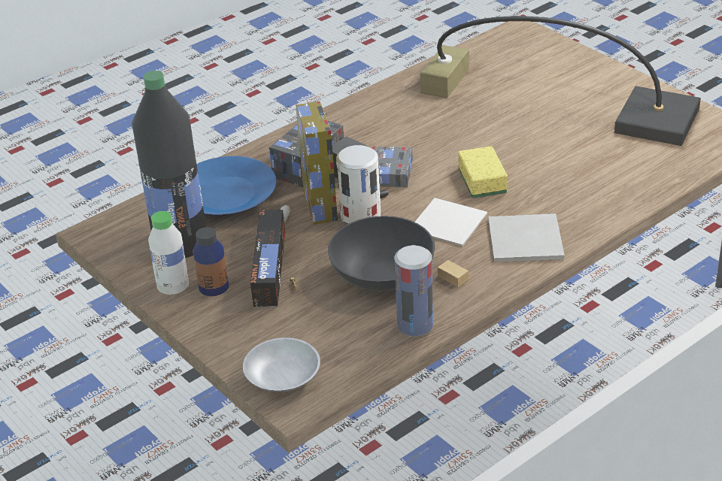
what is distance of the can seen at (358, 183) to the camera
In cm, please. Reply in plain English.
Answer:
Estimated at 211 cm.
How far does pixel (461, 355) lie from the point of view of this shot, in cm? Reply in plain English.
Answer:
Estimated at 318 cm.
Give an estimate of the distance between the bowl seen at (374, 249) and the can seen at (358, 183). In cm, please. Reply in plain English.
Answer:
About 11 cm apart.
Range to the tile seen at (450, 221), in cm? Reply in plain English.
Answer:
It's 216 cm away.
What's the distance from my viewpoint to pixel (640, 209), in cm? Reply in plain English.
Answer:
Estimated at 217 cm.
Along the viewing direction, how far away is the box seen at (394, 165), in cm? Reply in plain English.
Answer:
About 226 cm from the camera.
